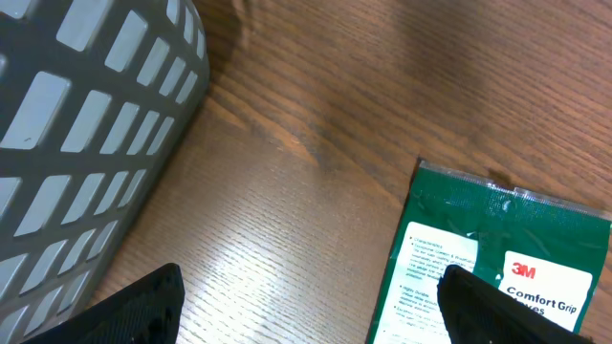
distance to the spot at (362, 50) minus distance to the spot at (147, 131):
6.2 centimetres
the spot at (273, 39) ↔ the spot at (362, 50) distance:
7.0 centimetres
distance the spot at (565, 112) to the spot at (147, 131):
28.7 centimetres
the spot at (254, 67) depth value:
23.9 centimetres
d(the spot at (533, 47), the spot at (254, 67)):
21.0 centimetres
